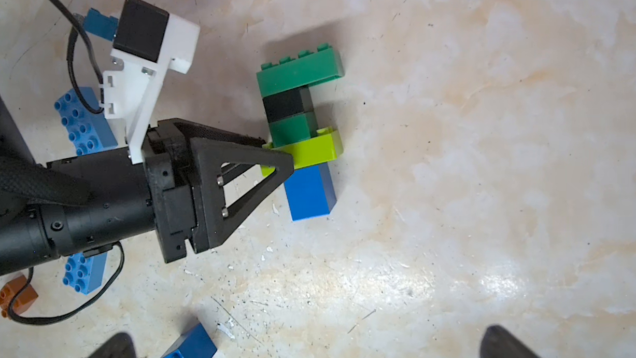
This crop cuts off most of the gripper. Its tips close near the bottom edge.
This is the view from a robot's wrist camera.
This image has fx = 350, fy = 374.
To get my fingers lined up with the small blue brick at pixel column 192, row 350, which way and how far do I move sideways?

Left 11.2 cm

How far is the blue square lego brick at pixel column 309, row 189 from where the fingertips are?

Approximately 18.3 cm

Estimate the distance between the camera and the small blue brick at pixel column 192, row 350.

Approximately 33.3 cm

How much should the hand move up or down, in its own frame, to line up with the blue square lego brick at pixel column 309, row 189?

Down 6.0 cm

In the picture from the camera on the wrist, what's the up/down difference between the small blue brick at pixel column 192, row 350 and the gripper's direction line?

Down 22.0 cm

